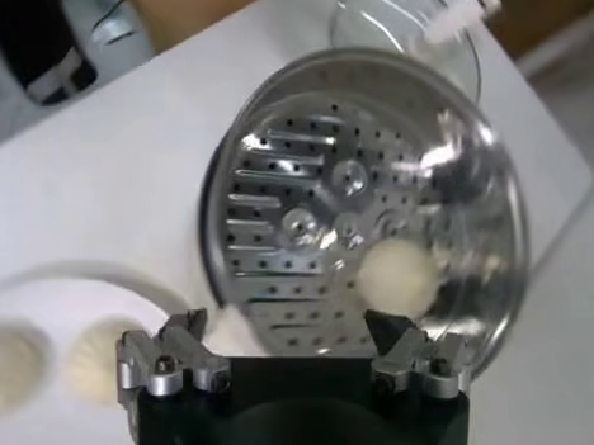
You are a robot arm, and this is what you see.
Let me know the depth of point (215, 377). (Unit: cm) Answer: 14.2 cm
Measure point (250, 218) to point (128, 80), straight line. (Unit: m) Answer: 0.280 m
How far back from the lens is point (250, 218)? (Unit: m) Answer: 0.380 m
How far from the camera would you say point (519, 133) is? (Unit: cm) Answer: 75.9 cm
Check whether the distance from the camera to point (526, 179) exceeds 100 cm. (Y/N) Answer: N
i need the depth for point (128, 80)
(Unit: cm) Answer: 51.2 cm
